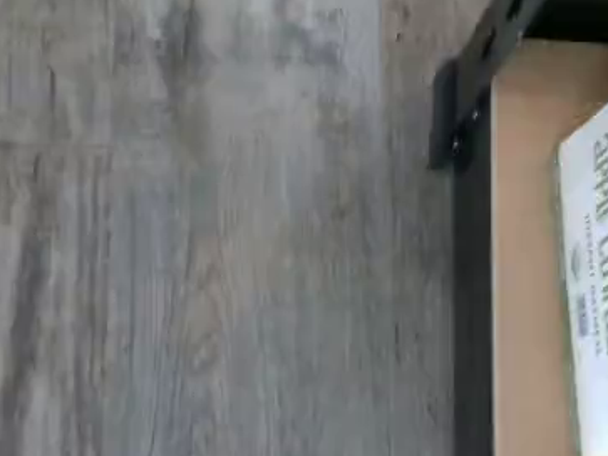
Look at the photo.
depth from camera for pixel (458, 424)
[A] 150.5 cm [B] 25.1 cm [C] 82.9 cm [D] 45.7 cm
D
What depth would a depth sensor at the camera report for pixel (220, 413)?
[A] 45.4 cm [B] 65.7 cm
A
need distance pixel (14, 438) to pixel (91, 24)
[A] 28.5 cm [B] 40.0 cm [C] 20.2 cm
C
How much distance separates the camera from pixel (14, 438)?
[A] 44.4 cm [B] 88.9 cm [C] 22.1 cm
A
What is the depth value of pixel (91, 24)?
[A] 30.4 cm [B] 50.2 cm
B
